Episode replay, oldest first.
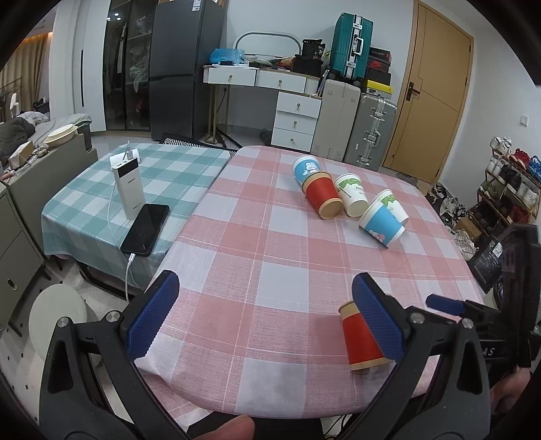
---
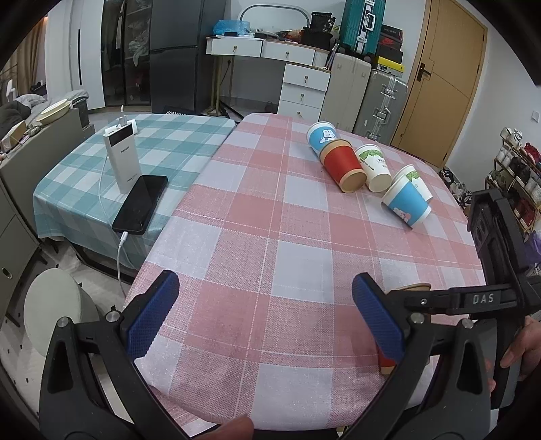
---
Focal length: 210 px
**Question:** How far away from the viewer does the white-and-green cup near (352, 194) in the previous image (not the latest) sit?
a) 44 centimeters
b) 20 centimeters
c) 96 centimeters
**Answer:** a

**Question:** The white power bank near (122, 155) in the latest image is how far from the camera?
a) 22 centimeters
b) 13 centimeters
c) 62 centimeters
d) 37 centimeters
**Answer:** d

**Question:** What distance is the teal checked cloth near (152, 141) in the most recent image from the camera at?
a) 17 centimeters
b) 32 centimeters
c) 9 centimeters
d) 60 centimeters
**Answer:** d

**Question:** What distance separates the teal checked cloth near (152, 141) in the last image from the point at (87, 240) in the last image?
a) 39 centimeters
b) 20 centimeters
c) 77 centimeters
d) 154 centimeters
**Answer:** a

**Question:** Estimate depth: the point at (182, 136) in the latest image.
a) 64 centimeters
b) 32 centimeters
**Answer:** a

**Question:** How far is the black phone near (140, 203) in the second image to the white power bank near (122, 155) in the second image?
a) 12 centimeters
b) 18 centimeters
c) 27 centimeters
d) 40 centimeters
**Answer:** a

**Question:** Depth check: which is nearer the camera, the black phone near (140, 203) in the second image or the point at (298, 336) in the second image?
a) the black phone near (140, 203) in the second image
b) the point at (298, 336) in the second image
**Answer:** b

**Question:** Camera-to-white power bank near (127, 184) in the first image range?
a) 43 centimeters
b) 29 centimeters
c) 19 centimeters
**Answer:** a

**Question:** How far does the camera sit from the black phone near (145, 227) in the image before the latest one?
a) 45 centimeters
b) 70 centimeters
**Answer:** a

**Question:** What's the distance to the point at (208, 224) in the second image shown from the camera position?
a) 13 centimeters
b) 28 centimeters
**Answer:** b

